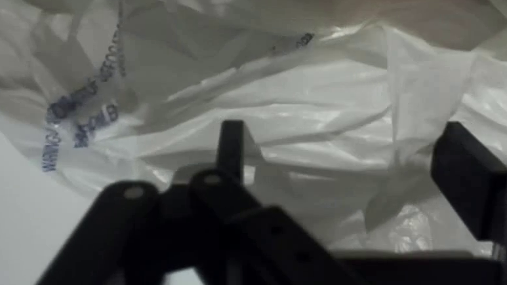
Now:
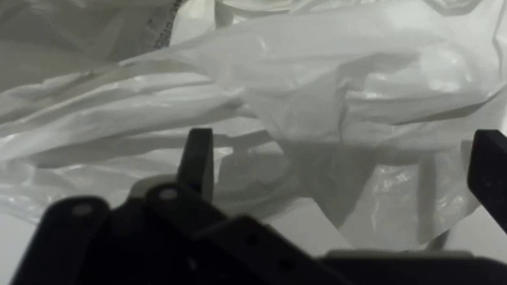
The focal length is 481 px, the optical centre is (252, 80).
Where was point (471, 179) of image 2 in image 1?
on the gripper
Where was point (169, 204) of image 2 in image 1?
on the gripper
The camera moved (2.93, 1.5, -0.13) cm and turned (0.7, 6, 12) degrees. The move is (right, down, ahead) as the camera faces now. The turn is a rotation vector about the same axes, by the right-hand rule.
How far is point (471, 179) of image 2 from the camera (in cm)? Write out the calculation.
In image 1: it moves with the camera, so can't triangulate
Depth by eye ≈ 15.9 cm
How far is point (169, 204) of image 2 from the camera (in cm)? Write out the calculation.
In image 1: it moves with the camera, so can't triangulate
Depth by eye ≈ 11.1 cm
